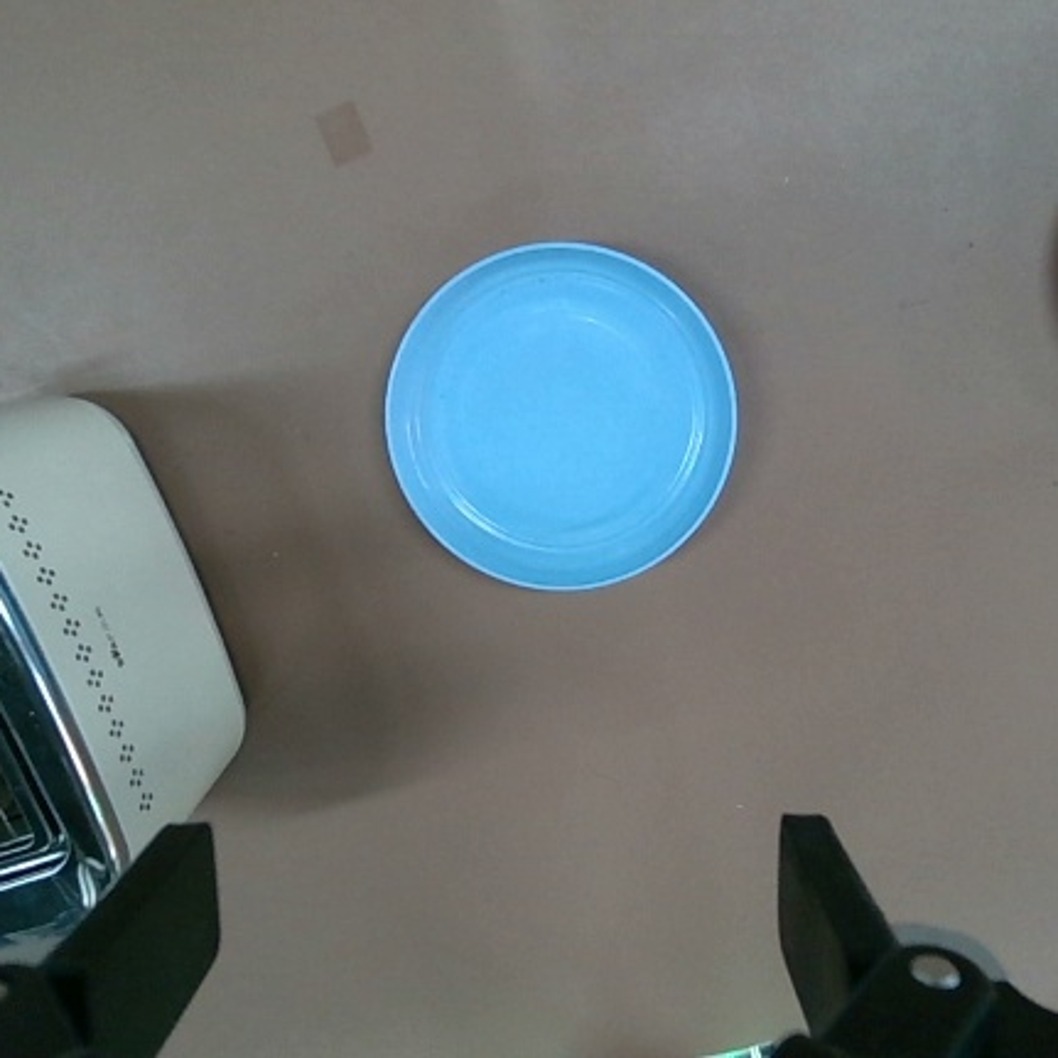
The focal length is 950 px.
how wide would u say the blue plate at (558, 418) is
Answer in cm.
That'd be about 20.1 centimeters.
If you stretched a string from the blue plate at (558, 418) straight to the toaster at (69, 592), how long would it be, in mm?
Around 268 millimeters.
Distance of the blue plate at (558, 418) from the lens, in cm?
I'd say 55.2 centimeters.
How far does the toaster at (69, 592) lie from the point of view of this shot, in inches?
17.5 inches, roughly.
